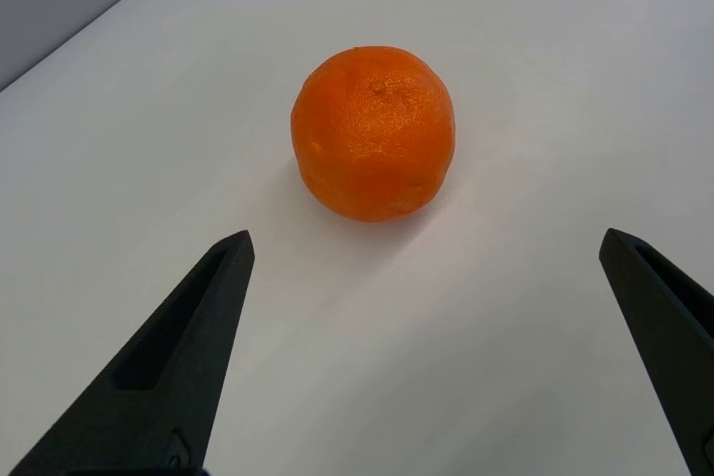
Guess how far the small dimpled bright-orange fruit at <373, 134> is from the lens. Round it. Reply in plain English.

Looking through the camera, the small dimpled bright-orange fruit at <373, 134> is about 18 cm away.

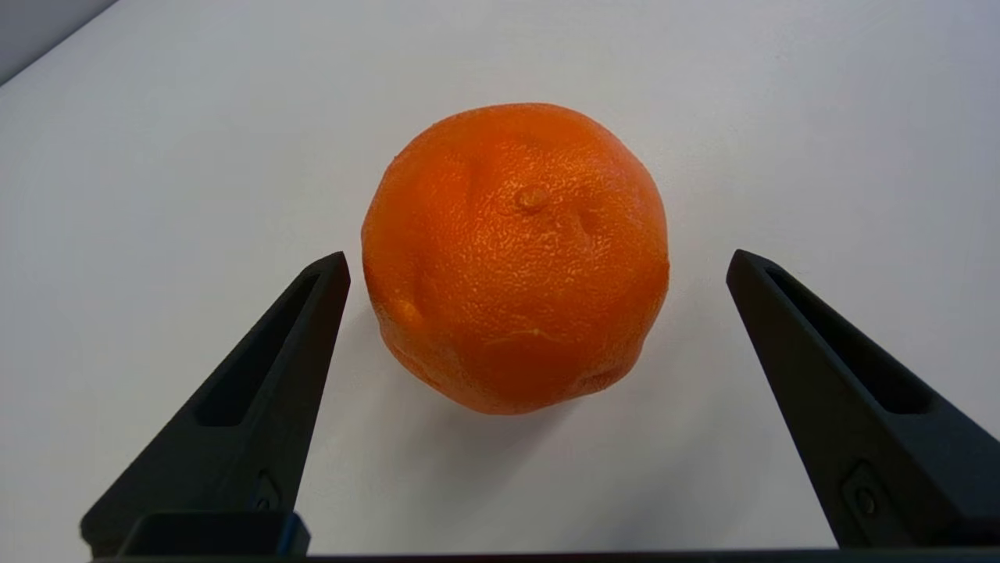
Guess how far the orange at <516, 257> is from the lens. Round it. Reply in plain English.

Looking through the camera, the orange at <516, 257> is about 9 cm away.

